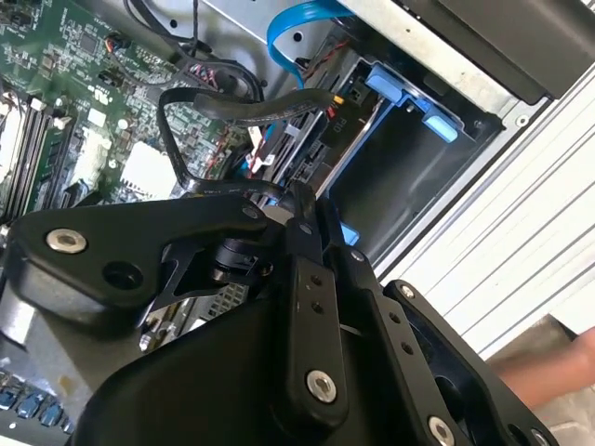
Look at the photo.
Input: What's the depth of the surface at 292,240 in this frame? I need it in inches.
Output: 4.6 inches
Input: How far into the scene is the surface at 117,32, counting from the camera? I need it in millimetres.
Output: 279 millimetres
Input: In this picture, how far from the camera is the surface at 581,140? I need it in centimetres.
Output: 31.6 centimetres
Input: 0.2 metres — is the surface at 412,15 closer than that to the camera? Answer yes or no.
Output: Yes
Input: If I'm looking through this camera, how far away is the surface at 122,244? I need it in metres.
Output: 0.080 metres
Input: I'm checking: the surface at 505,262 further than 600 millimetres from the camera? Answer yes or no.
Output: No
